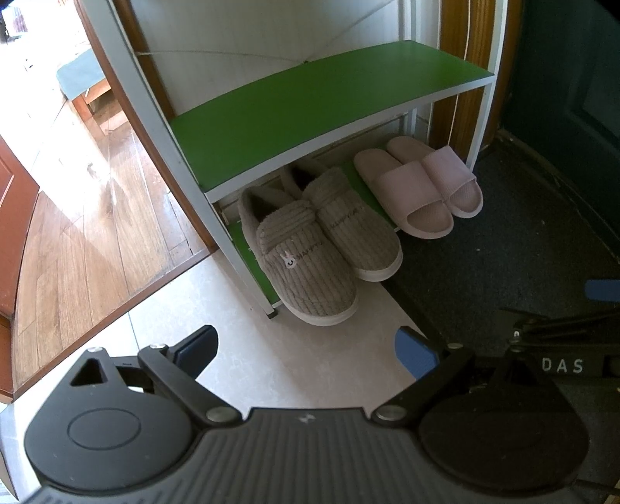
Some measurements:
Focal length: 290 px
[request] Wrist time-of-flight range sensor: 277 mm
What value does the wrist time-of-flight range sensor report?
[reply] 277 mm
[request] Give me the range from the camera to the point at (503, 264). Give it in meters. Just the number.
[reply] 0.467
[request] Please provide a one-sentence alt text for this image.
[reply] A robot gripper faces a green-shelved rack with two pairs of slippers on its lower level.
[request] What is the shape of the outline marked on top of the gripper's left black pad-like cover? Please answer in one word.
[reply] Oval
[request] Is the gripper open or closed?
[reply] It is open.
